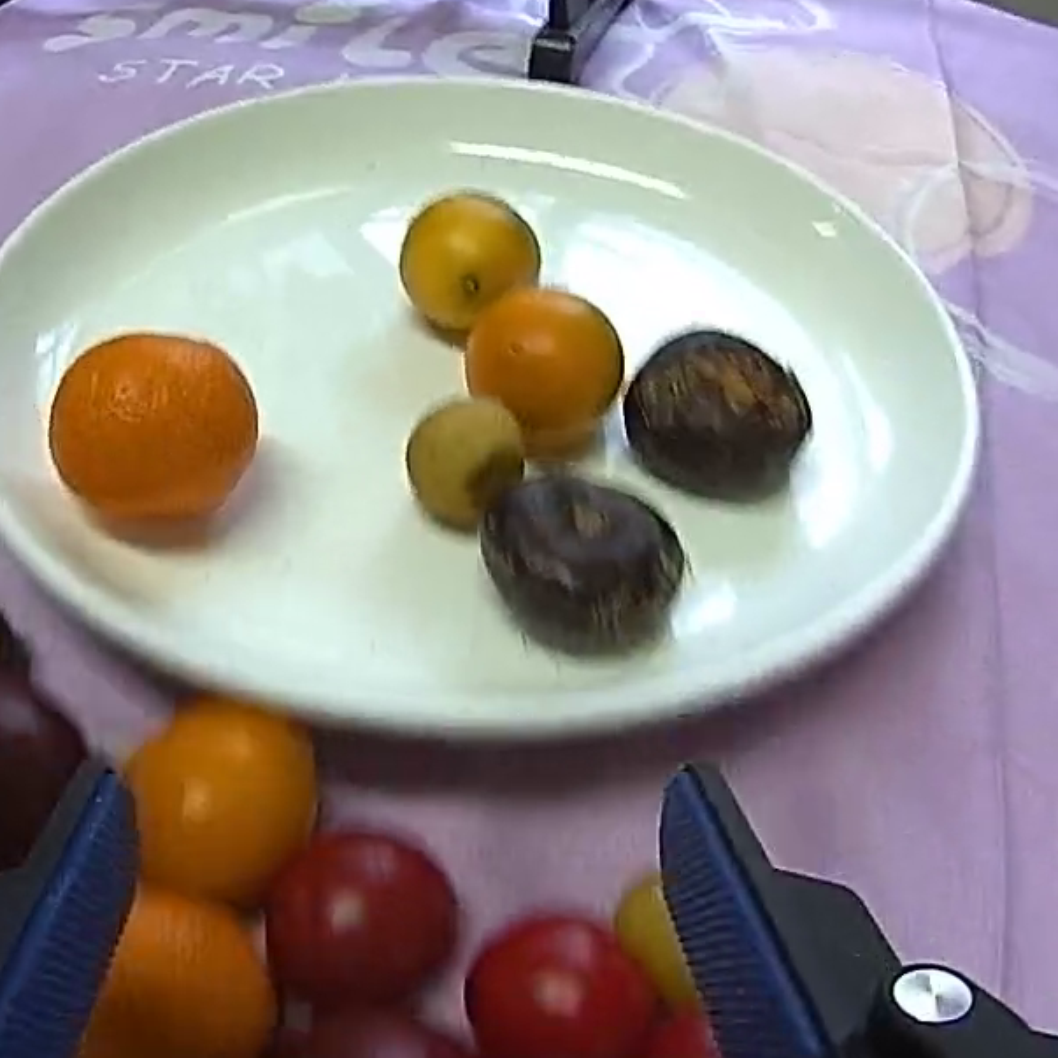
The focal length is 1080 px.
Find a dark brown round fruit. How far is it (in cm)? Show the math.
Location: (713, 411)
Opposite edges: (633, 375), (795, 456)
Size in the image = √((795 - 633)² + (456 - 375)²) = 181 px
Actual size ≈ 4.2 cm
Depth = focal length · actual size / size in the image = 1080 · 4.2 / 181 = 25.1 cm
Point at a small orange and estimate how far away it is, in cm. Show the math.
Location: (157, 418)
Opposite edges: (48, 429), (257, 429)
Size in the image = 257 - 48 = 209 px
Actual size ≈ 4.5 cm
Depth = focal length · actual size / size in the image = 1080 · 4.5 / 209 = 23.3 cm
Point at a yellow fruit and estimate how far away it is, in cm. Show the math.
Location: (469, 251)
Opposite edges: (408, 295), (519, 216)
Size in the image = √((519 - 408)² + (295 - 216)²) = 136 px
Actual size ≈ 3.6 cm
Depth = focal length · actual size / size in the image = 1080 · 3.6 / 136 = 28.6 cm
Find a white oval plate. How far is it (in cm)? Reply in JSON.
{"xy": [255, 228], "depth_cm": 32.8}
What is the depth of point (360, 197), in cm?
33.9
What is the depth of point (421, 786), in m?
0.202
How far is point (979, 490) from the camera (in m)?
0.248
